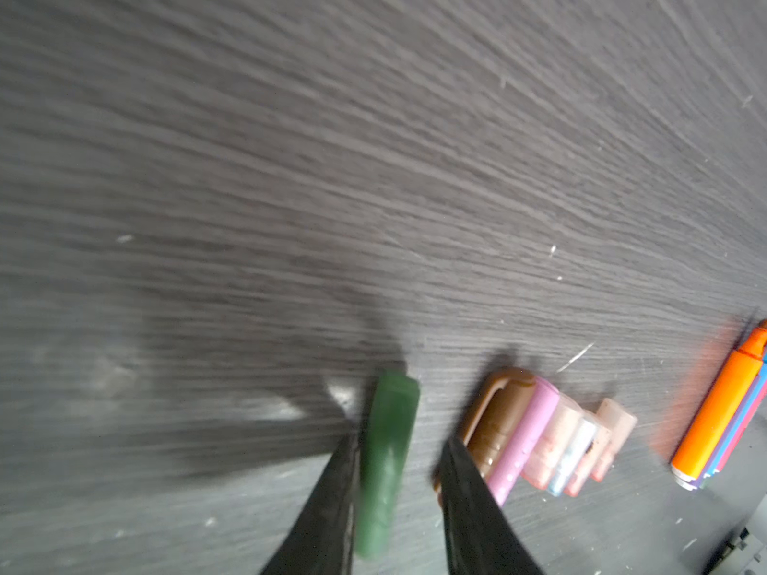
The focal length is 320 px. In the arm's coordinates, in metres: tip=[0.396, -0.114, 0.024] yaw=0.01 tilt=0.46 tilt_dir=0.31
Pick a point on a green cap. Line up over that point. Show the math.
Green cap: pixel (387, 458)
Where the gripper would land: (392, 455)
Error right in the picture ≈ -0.001 m
Error up in the picture ≈ -0.001 m
Picture right, in the arm's axes = (cos(yaw), sin(yaw)) = (cos(0.01), sin(0.01)) = (1.000, 0.010)
Picture up, in the arm's axes = (-sin(yaw), cos(yaw)) = (-0.010, 1.000)
Move = error right * picture right + error up * picture up = -0.001 * (1.000, 0.010) + (-0.001) * (-0.010, 1.000) = (-0.001, -0.001) m
Target = tip + move = (0.396, -0.114) + (-0.001, -0.001) = (0.395, -0.115) m
Distance to move = sqrt((-0.001)^2 + (-0.001)^2) = 0.001 m
Lined up already (within 0.02 m)? 0.001 < 0.02, so yes
